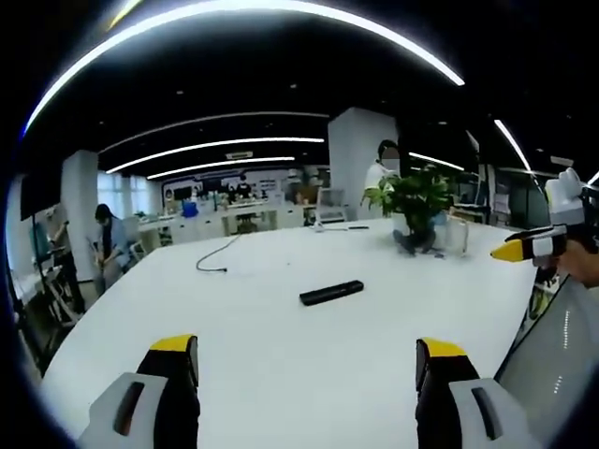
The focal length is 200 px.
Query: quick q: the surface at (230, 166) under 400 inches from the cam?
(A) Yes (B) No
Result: (A) Yes
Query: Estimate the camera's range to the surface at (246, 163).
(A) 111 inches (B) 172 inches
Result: (B) 172 inches
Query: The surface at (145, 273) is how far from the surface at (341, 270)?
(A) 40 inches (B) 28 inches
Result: (B) 28 inches
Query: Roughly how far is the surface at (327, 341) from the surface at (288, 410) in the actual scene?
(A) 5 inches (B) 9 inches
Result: (A) 5 inches
